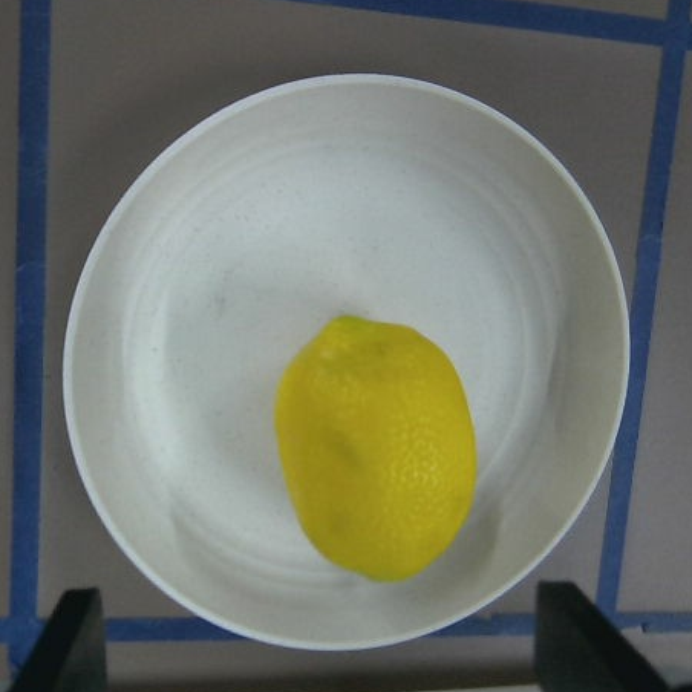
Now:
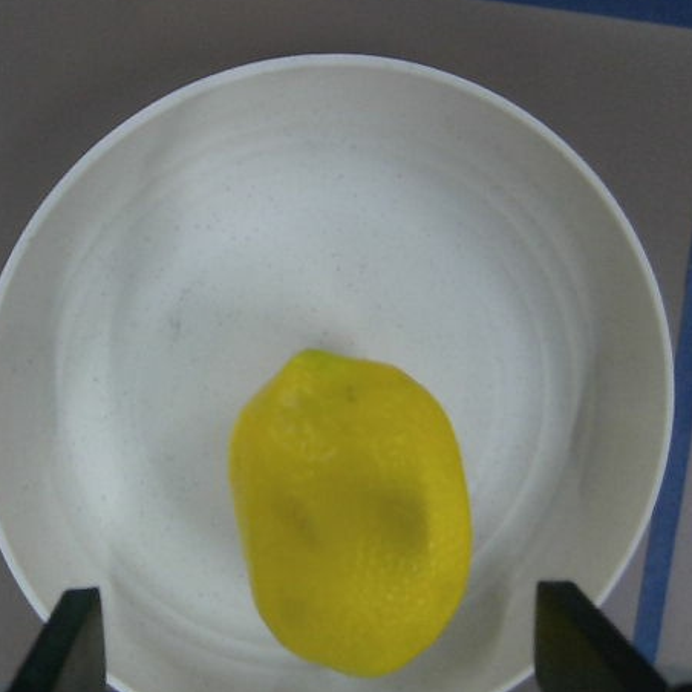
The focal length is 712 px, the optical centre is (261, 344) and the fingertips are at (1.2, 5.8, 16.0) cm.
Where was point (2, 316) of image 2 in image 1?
[85, 298]
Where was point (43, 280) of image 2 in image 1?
[115, 267]
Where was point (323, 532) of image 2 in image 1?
[364, 457]
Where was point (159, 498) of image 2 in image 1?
[210, 448]
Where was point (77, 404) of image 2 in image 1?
[140, 371]
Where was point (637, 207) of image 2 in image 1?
[596, 191]
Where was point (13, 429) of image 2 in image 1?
[92, 392]
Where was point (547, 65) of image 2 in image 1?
[523, 76]
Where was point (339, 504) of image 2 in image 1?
[376, 435]
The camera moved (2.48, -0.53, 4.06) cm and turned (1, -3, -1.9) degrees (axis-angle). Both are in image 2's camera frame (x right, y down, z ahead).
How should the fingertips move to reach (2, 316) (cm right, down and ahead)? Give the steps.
In image 1: (85, 298)
Lens distortion: small
With the camera's turn undone = (85, 298) rotated by (-1, 3, 1.9) degrees = (126, 306)
Parallax in x = 126 - 2 = 124 px
Pixels from centre = 126 - 261 = -135 px
Depth = (focal length * move right - pixels from centre * move ahead) / parallax = (712 * 2.48 - (-135) * 4.06) / 124 = (1765.76 - (-548.1)) / 124 = 2313.86 / 124 = 18.7 cm
Right of the camera = (x - centre x) * depth / focal length = (2 - 261) * 18.7 / 712 = -6.8 cm
Down from the camera = (y - centre y) * depth / focal length = (316 - 344) * 18.7 / 712 = -0.7 cm
From the fingertips = (right, down, depth) - fingertips = (-6.8, -0.7, 18.7) - (1.2, 5.8, 16.0) = (-8.0, -6.5, 2.7) cm
Between the fingers? no
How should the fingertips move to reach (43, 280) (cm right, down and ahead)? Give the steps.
In image 1: (115, 267)
Lens distortion: small
With the camera's turn undone = (115, 267) rotated by (-1, 3, 1.9) degrees = (156, 276)
Parallax in x = 156 - 43 = 113 px
Pixels from centre = 156 - 261 = -105 px
Depth = (focal length * move right - pixels from centre * move ahead) / parallax = (712 * 2.48 - (-105) * 4.06) / 113 = (1765.76 - (-426.3)) / 113 = 2192.06 / 113 = 19.4 cm
Right of the camera = (x - centre x) * depth / focal length = (43 - 261) * 19.4 / 712 = -5.9 cm
Down from the camera = (y - centre y) * depth / focal length = (280 - 344) * 19.4 / 712 = -1.7 cm
From the fingertips = (right, down, depth) - fingertips = (-5.9, -1.7, 19.4) - (1.2, 5.8, 16.0) = (-7.1, -7.5, 3.4) cm
Between the fingers? no
